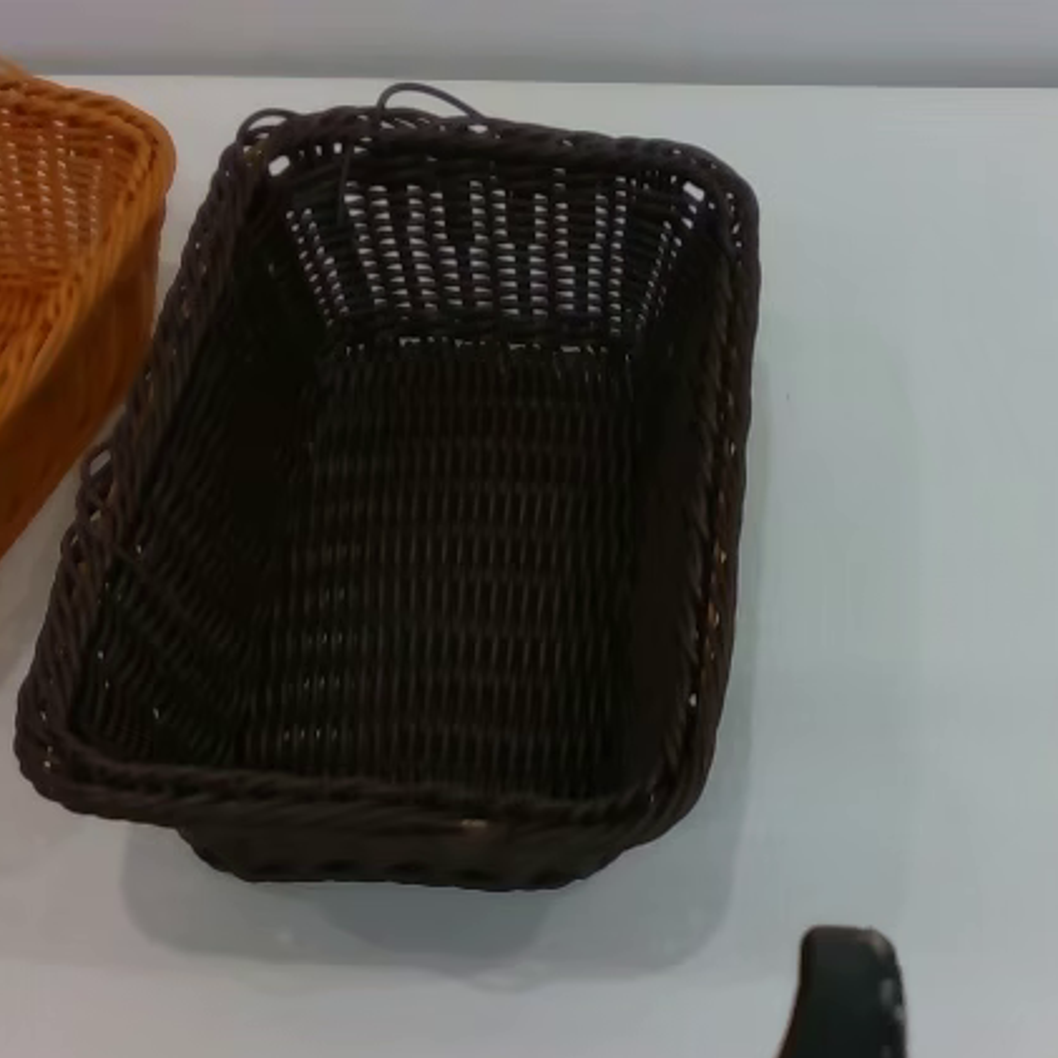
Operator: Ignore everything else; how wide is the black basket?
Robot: 20.1 centimeters
